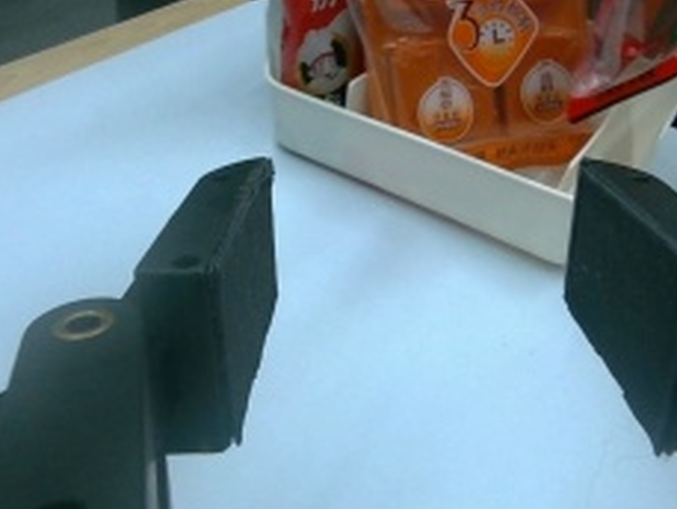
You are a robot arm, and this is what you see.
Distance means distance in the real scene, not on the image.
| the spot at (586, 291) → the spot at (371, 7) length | 10.7 inches |
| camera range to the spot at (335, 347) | 11.8 inches |
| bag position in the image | (453, 13) |
